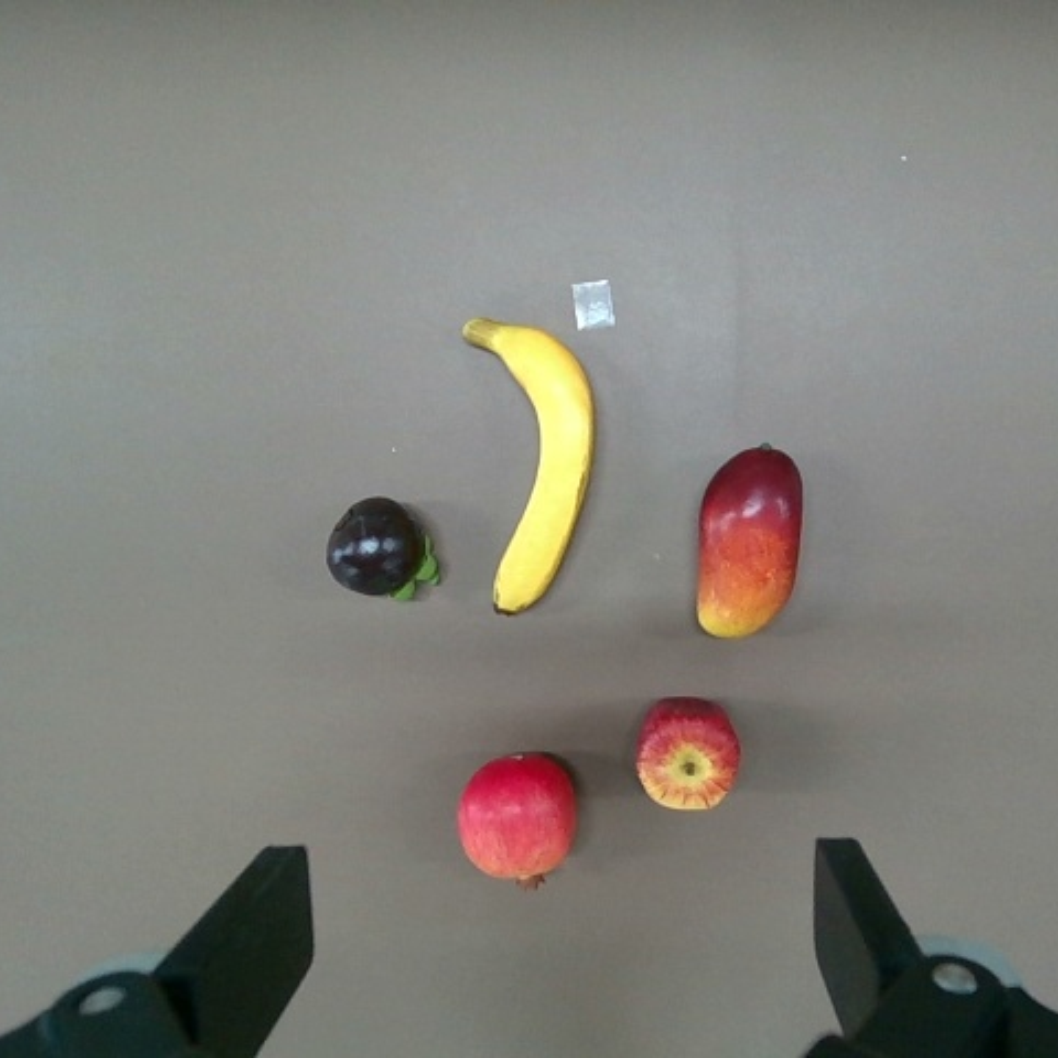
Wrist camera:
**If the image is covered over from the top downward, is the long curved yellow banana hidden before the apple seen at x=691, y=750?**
yes

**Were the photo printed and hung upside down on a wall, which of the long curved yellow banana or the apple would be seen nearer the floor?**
the long curved yellow banana

